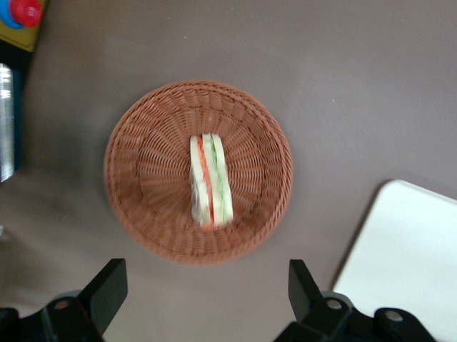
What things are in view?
Sandwich, round basket, white board-like object, red button, black gripper fingers
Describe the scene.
A wrapped sandwich sits in a round brown woven basket on a grey surface. A flat white object with rounded corners is at the right, and a yellow piece with a red button is partly visible at the top left. Two black gripper fingers reach in from the bottom edge.
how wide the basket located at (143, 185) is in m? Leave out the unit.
0.292
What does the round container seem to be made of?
Woven wicker or rattan
